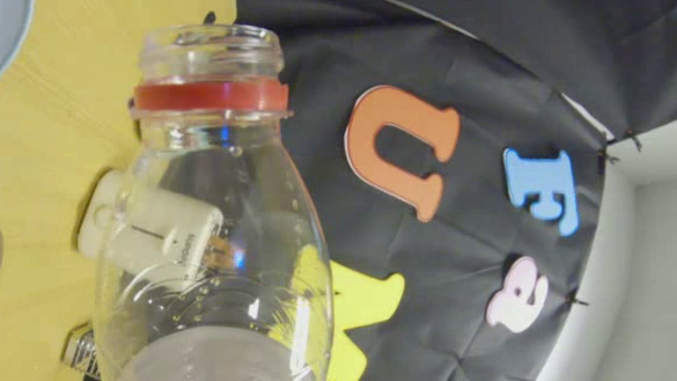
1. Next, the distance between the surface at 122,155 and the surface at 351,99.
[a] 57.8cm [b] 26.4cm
[a] 57.8cm
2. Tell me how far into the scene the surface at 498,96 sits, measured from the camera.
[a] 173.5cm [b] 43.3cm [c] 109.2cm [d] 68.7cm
[c] 109.2cm
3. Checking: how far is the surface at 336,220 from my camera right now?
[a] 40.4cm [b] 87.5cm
[b] 87.5cm
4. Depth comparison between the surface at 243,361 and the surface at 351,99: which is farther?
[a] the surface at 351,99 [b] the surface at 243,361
[a] the surface at 351,99
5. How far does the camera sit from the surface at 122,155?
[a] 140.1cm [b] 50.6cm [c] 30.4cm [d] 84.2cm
[b] 50.6cm
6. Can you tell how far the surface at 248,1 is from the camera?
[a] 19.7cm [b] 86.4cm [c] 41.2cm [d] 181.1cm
[b] 86.4cm
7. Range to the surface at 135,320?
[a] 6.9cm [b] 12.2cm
[a] 6.9cm
